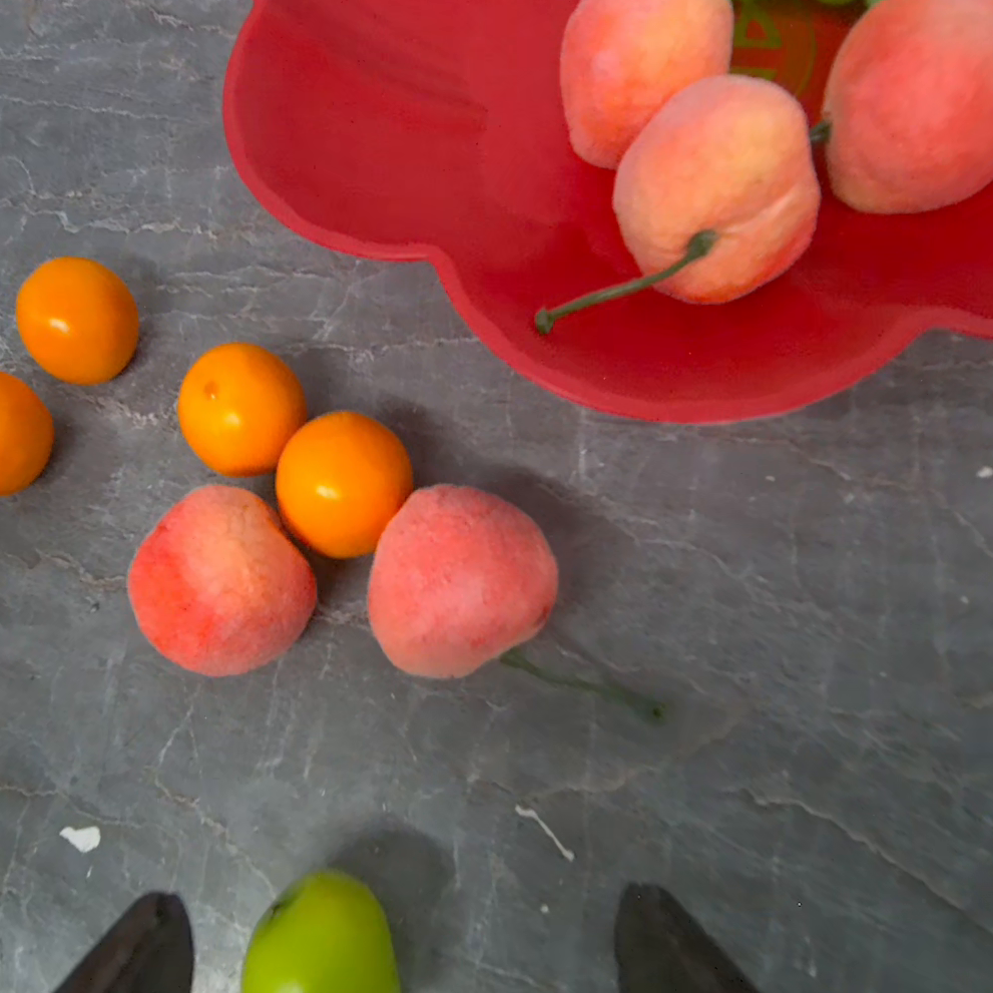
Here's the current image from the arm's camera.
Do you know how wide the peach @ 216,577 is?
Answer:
It measures about 3.8 centimeters.
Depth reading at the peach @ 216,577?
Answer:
14.3 centimeters, roughly.
